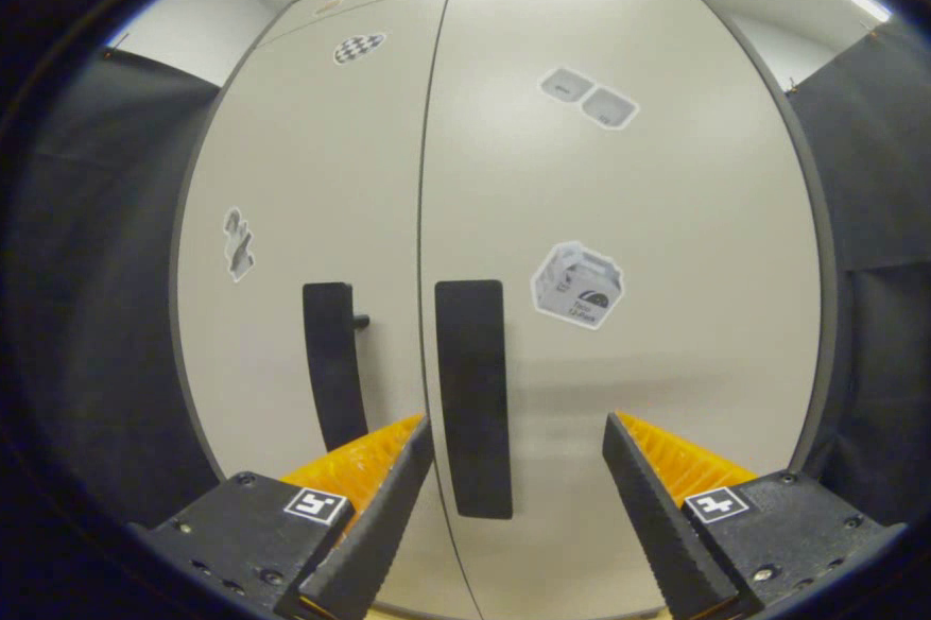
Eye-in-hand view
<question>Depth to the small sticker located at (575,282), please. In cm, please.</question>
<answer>The depth is 16.8 cm.</answer>
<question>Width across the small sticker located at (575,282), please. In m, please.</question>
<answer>That'd be about 0.045 m.</answer>
